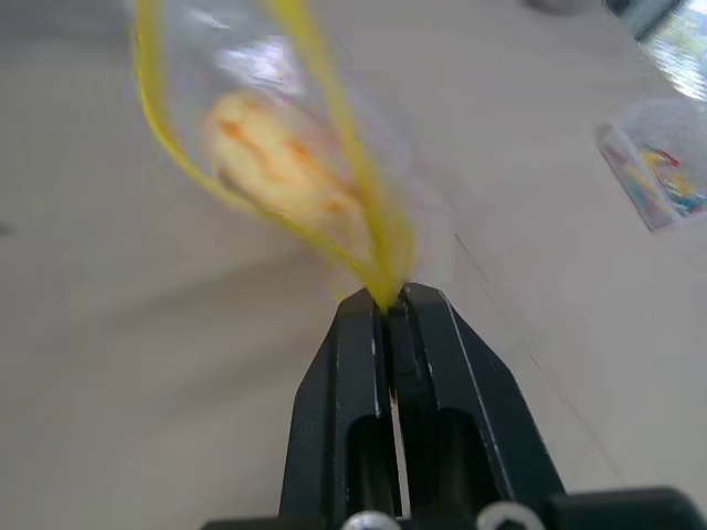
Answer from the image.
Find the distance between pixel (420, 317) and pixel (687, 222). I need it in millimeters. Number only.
372
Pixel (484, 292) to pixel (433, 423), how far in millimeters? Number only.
183
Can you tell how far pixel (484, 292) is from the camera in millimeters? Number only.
235
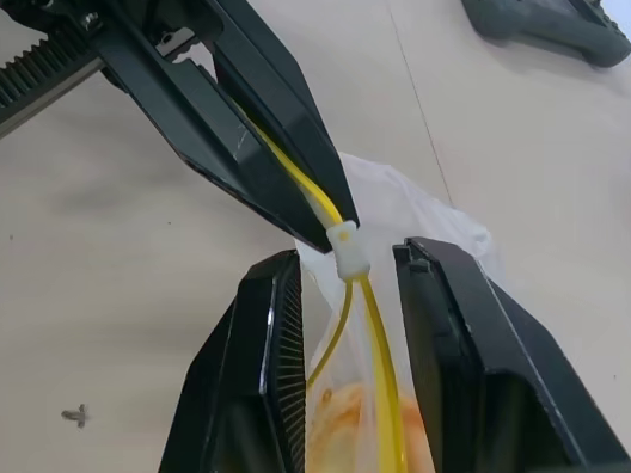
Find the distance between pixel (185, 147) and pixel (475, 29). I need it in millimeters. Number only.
396
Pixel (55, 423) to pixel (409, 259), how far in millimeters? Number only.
131
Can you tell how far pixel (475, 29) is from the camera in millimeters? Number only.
417
